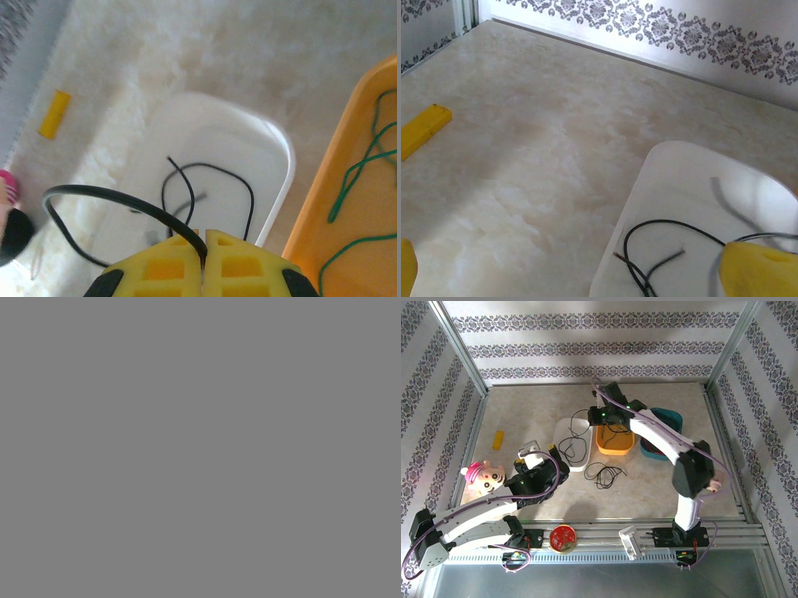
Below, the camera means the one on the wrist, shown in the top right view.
Measured sideways from the fingers, the position of the white tray at pixel (688, 182) is 145 millimeters right.
Looking down the gripper's axis, the fingertips are behind the white tray at pixel (688, 182) by 242 millimeters.
